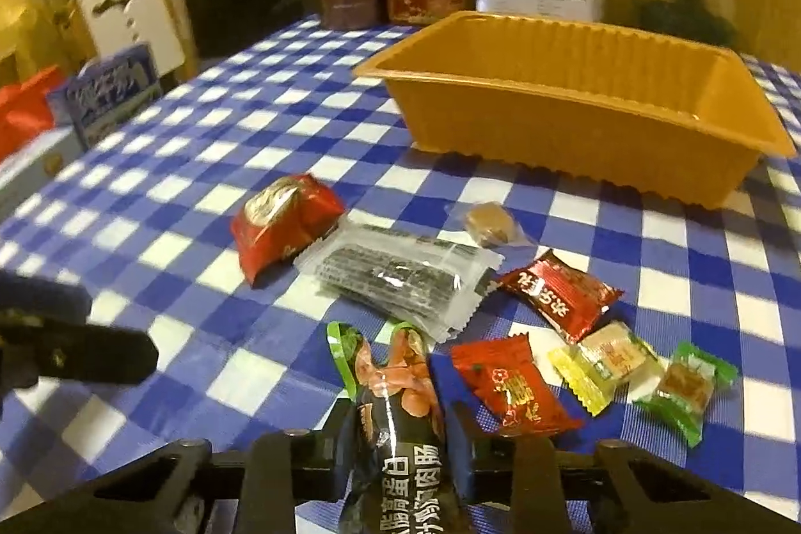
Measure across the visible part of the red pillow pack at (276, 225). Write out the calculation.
Actual size ≈ 6.1 cm
Edge pixels: (238, 252), (332, 188)
Size in pixels = √((332 − 238)² + (252 − 188)²) = 114 px
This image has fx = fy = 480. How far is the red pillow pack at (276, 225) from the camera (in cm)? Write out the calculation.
Depth = focal length × actual size / size in pixels = 480 × 6.1 / 114 = 25.7 cm
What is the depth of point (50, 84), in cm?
89.0
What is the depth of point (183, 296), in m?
0.239
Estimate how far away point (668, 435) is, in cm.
15.8
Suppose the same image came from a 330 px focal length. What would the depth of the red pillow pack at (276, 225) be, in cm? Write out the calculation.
Depth = focal length × actual size / size in pixels = 330 × 6.1 / 114 = 17.7 cm
